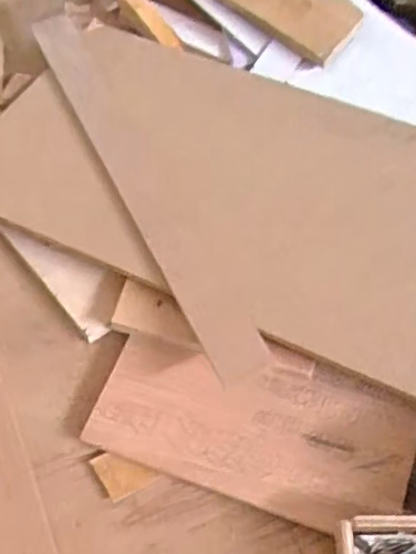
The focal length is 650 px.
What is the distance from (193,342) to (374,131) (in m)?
0.316

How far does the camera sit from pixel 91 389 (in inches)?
23.55

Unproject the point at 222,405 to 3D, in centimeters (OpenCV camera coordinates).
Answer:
(1.3, 11.5, 57.5)

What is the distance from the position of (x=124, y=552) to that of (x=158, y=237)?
31.3cm

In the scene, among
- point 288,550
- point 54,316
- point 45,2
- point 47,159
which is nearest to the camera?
point 288,550

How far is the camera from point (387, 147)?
0.703 meters

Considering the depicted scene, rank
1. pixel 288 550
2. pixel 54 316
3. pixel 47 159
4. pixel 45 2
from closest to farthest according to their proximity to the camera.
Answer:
pixel 288 550, pixel 54 316, pixel 47 159, pixel 45 2

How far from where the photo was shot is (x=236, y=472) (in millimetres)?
547

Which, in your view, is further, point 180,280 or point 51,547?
point 180,280

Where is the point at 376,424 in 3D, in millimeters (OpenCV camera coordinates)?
(149, 130, 561)

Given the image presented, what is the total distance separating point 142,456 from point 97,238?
23.7cm

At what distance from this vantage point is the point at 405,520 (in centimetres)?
48.4

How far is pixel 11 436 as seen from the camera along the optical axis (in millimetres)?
587

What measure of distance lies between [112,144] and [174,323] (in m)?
0.218

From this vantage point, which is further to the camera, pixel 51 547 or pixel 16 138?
pixel 16 138

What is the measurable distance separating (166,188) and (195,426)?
0.873 feet

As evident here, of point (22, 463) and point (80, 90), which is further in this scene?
point (80, 90)

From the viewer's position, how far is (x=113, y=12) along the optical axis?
90.2cm

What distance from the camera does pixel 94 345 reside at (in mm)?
624

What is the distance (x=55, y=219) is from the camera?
2.324 ft

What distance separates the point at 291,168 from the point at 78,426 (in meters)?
0.338

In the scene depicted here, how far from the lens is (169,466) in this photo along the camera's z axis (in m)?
0.557

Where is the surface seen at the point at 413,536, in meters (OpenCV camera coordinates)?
(0.160, 0.203, 0.492)
